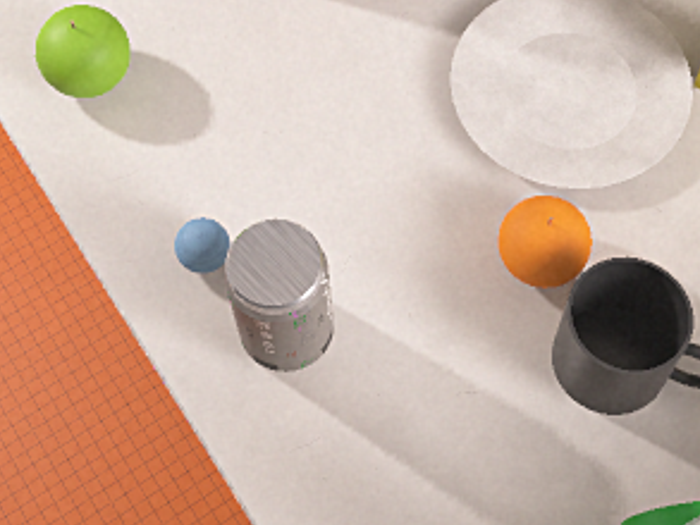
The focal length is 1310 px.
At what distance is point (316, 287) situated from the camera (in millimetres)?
926

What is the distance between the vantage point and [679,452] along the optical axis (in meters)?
1.01

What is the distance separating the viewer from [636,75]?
113.2cm

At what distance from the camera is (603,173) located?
1085mm

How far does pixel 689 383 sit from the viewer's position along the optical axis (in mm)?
1000
